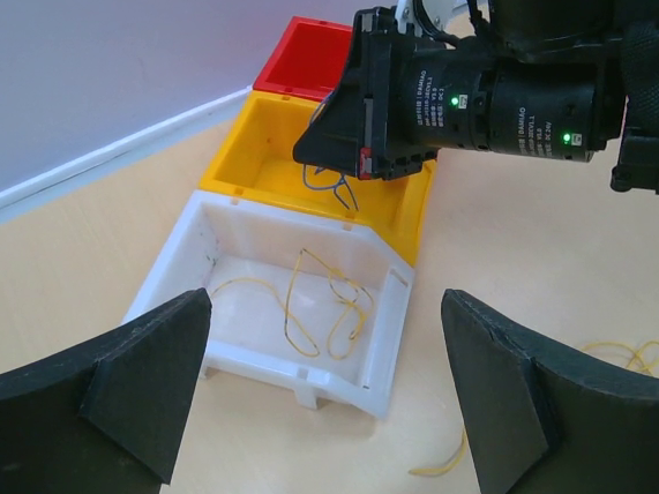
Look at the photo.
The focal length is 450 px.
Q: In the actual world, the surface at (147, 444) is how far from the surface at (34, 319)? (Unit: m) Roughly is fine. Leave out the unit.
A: 0.35
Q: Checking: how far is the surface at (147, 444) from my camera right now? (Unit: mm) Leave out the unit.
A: 105
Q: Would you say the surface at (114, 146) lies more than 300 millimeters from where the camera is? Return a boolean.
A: true
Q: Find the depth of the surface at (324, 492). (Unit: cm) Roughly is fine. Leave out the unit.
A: 31
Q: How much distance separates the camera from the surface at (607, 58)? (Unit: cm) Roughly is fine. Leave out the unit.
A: 19
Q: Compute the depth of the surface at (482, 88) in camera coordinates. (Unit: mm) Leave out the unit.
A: 232
